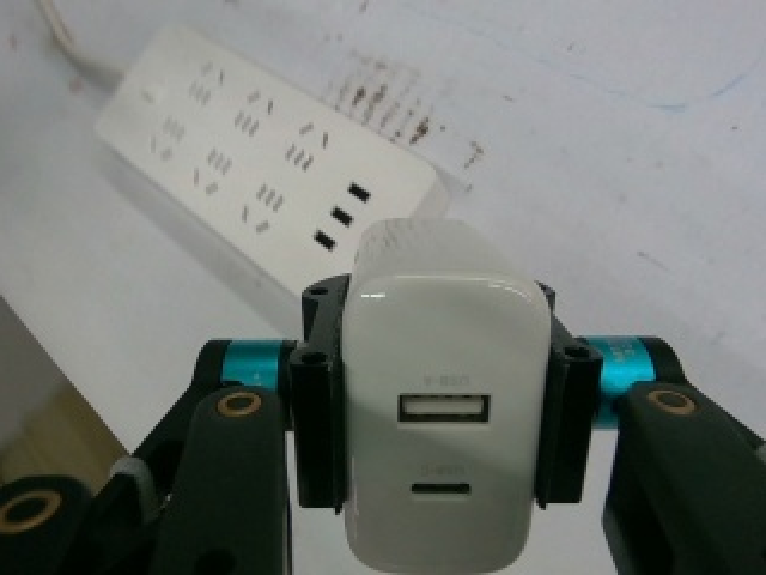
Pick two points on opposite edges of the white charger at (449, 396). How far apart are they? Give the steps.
Actual size ~ 3.0 cm
Edges: (345, 396), (542, 396)
Size in pixels = 542 - 345 = 197 px
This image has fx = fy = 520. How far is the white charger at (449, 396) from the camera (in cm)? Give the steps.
Distance = focal length * actual size / size in pixels = 520 * 3.0 / 197 = 7.9 cm
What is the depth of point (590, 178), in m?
0.240
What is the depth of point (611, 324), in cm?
22.2
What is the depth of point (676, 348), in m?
0.212
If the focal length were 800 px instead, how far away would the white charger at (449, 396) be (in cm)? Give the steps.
Distance = focal length * actual size / size in pixels = 800 * 3.0 / 197 = 12.2 cm
